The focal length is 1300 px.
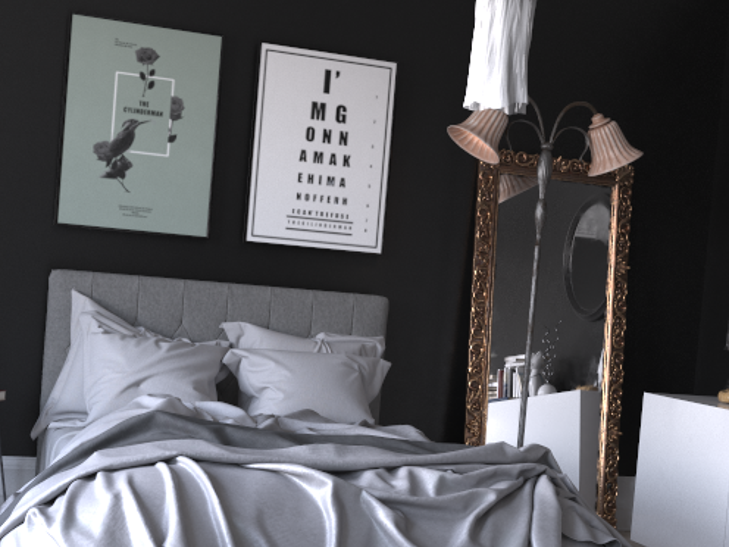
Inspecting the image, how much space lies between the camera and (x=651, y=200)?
781 cm

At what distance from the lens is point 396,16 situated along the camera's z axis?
7303 mm

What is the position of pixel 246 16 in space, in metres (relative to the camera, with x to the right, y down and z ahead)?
(-0.62, -1.35, 7.06)

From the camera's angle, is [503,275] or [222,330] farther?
[503,275]

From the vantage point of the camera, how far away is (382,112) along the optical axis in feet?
23.7

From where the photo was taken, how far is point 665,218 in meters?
7.84

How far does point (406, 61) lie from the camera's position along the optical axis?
7.33 m

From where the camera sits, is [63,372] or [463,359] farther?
[463,359]

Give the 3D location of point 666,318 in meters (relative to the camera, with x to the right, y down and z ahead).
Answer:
(1.84, 0.27, 7.85)

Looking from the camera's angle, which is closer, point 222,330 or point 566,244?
point 222,330

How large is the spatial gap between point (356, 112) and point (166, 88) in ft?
3.37

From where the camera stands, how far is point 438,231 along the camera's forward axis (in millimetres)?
7402

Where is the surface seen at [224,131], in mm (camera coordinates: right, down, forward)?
(-740, -748, 7031)

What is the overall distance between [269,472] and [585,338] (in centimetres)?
340

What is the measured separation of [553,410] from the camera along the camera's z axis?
294 inches

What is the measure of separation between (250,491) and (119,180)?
9.24ft

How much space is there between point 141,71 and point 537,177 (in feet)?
7.53

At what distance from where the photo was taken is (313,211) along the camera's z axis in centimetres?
713

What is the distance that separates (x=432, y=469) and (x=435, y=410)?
8.82ft

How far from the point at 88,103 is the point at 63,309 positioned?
1055mm

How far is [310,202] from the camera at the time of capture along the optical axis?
7125 mm

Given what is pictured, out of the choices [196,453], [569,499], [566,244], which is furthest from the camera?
[566,244]

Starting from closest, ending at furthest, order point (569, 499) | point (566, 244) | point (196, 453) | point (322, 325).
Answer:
point (196, 453) → point (569, 499) → point (322, 325) → point (566, 244)
